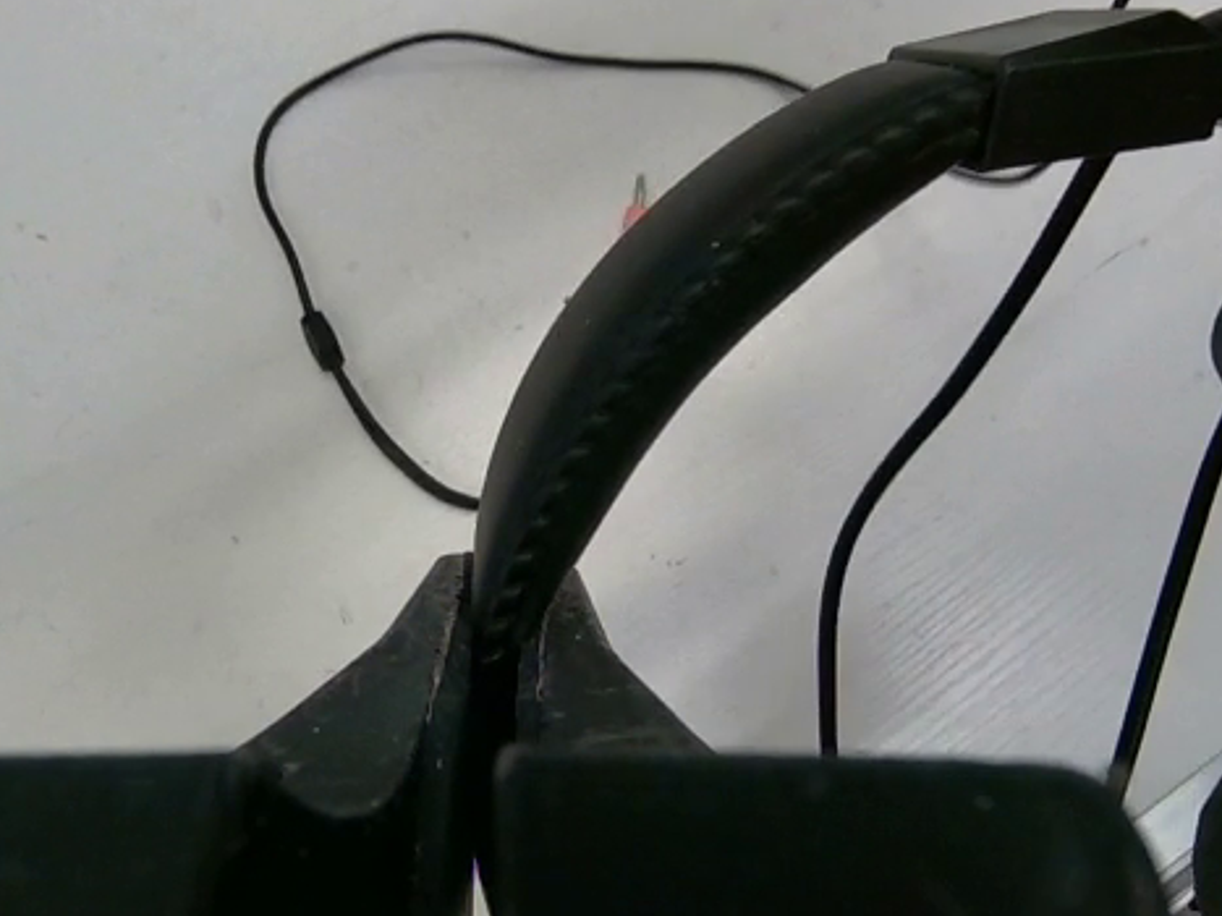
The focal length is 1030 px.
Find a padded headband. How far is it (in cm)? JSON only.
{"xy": [799, 184], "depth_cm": 9.5}
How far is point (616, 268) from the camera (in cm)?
10.6
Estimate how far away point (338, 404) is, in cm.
35.4
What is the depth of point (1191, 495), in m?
0.355
